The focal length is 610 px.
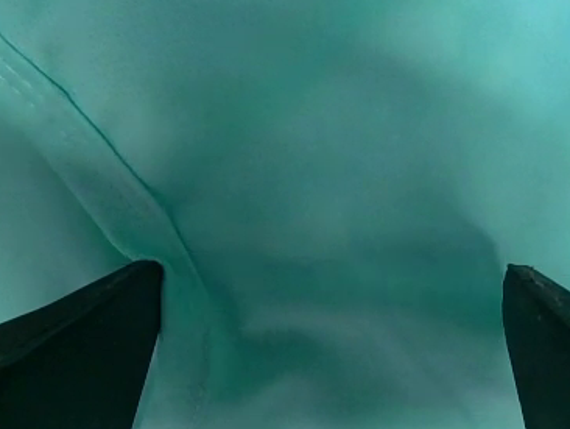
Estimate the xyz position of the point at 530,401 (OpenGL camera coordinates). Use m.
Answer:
(0.051, -0.039, -0.123)

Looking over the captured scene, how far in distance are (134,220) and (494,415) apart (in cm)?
11.4

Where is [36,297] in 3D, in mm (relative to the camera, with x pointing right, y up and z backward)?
(-60, -20, -156)

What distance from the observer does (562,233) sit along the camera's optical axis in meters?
0.15

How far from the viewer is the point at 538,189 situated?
0.486ft

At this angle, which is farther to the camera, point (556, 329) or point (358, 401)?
point (358, 401)

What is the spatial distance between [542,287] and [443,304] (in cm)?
4.0

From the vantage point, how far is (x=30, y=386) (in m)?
0.10

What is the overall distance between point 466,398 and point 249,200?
85mm

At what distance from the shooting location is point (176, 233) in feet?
0.49

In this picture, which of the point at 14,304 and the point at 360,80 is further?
the point at 14,304

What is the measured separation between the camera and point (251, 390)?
0.17m

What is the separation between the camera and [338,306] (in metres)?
0.15

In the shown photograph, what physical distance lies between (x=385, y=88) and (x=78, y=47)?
0.219 feet

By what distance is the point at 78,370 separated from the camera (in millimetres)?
112

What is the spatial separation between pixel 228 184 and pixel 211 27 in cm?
3.5

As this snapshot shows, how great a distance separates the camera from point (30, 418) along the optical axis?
0.10 meters

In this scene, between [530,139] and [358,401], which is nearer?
[530,139]

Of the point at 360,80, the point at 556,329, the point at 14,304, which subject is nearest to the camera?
the point at 556,329

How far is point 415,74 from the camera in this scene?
0.446 feet

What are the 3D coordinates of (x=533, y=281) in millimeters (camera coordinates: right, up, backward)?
(52, -14, -124)

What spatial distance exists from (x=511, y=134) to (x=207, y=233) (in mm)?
77

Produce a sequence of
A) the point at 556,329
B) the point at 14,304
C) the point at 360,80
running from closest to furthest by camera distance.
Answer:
1. the point at 556,329
2. the point at 360,80
3. the point at 14,304
